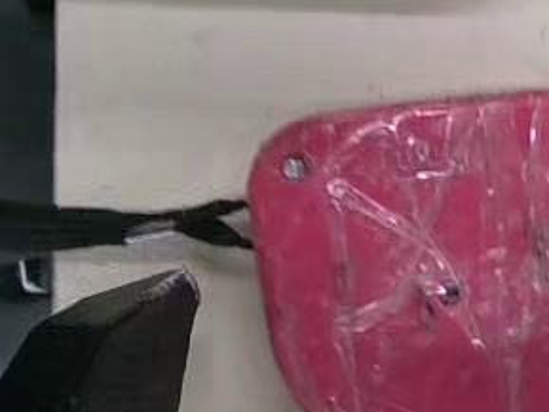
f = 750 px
What is the distance between the camera and the tape measure located at (454, 291)?
About 10.3 cm.

What is the distance between the camera and the surface at (477, 143)?
About 10.7 cm.

What is the distance between the camera and the surface at (113, 71)?
About 12.5 cm.

What is the distance between the camera and the surface at (111, 80)?
About 12.5 cm.

